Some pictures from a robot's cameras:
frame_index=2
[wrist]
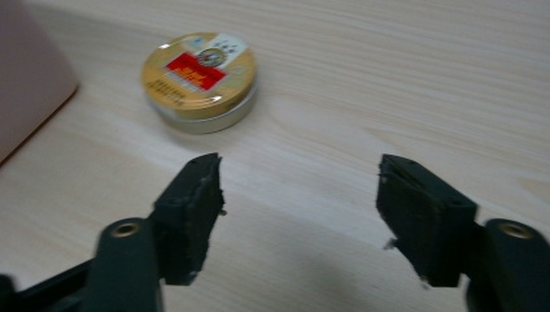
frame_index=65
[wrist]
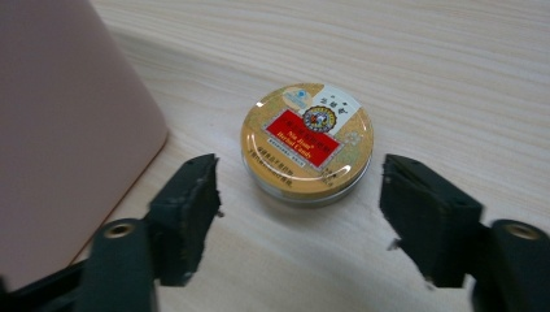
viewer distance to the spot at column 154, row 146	6.8 inches
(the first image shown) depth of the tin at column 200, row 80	6.5 inches
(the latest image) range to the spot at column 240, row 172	6.6 inches
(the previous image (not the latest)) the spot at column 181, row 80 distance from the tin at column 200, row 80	0.4 inches
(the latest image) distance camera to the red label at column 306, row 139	5.7 inches
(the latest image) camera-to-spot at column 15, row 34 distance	3.7 inches
